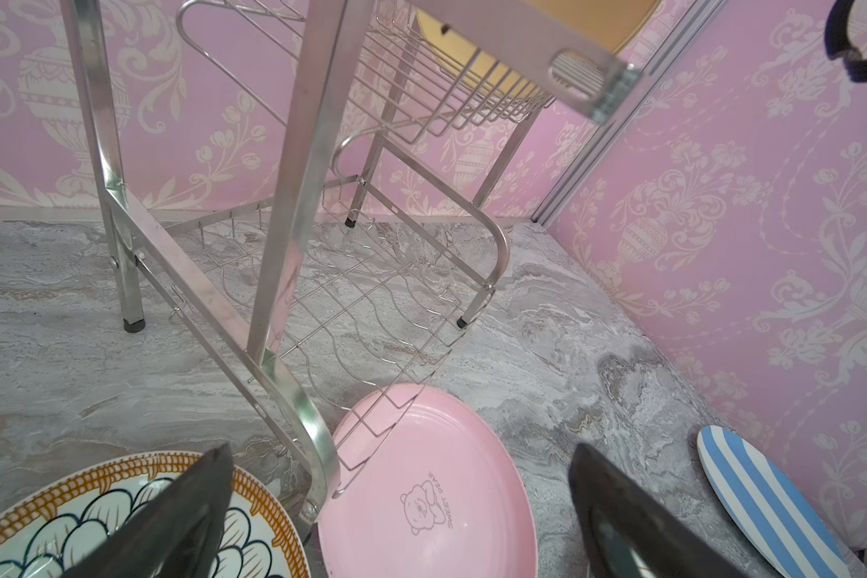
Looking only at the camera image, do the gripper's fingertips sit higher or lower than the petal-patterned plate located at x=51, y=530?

In the camera image, the gripper's fingertips appear higher than the petal-patterned plate located at x=51, y=530.

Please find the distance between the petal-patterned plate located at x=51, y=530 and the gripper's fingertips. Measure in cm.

25.6 centimeters from the fingertips.

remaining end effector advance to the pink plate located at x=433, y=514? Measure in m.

0.125 meters in the pointing direction.

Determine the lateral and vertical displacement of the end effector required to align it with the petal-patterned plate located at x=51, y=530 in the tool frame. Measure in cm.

Go 20.7 centimeters left and 13.8 centimeters down.

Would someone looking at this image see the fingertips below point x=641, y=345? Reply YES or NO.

YES.

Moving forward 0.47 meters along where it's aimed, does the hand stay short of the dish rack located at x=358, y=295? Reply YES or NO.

NO.

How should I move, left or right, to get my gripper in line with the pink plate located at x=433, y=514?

The answer is right.

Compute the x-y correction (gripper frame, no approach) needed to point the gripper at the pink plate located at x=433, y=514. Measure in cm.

Move 3.2 centimeters right and 24.2 centimeters down.

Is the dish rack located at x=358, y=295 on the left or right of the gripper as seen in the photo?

Pretty sure it's left.

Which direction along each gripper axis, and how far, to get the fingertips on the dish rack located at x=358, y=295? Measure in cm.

Move 5.2 centimeters left, 15.4 centimeters down and 33.7 centimeters forward.

